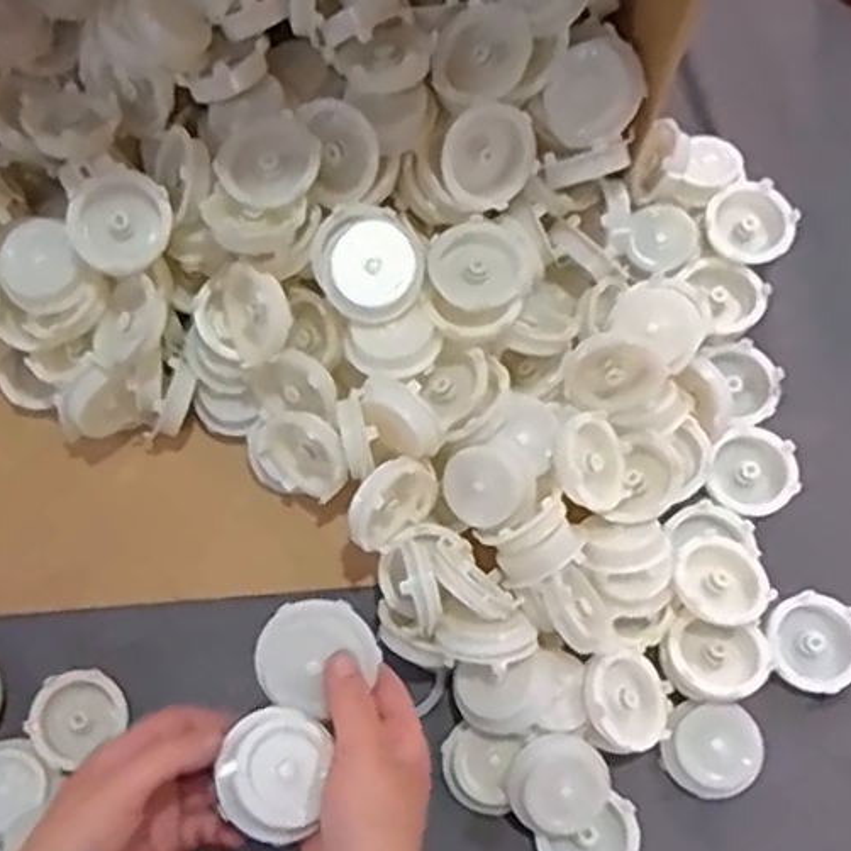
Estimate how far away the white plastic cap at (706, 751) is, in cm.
56.6
